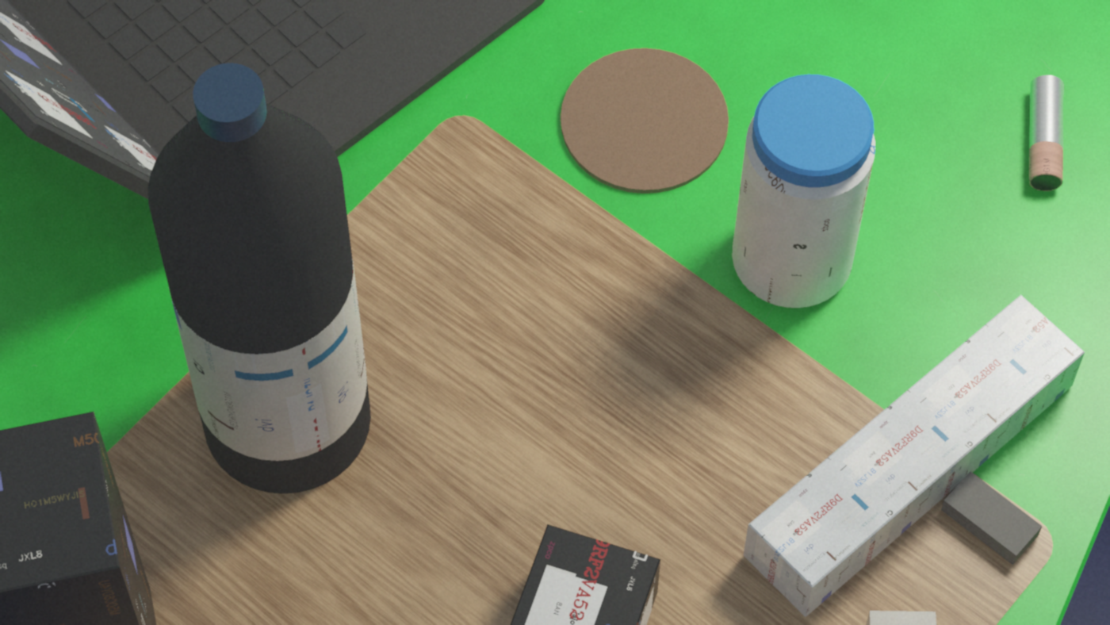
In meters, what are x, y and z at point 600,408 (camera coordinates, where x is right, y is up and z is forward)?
(0.024, -0.051, 1.447)

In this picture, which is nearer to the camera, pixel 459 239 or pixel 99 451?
pixel 99 451

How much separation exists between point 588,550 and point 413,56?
33.1 centimetres

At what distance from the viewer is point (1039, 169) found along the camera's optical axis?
150.1cm

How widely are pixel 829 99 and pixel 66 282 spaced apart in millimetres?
425

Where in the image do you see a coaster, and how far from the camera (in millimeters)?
(644, 120), 1529 millimeters

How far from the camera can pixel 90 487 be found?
47.24 inches

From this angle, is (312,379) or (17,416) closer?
(312,379)

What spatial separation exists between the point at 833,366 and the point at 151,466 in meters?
0.363

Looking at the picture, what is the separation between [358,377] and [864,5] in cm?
39.7

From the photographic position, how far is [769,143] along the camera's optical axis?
4.475 ft

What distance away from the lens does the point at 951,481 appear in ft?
4.626

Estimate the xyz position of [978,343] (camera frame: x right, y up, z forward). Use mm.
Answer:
(219, -16, 1422)

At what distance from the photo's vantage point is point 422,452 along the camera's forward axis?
56.47 inches

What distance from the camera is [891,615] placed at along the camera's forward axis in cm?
135.7

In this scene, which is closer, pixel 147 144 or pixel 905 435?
pixel 905 435

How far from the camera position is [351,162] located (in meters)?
1.520

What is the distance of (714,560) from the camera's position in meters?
1.406

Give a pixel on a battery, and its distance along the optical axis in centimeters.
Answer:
(1046, 133), 151.0 centimeters
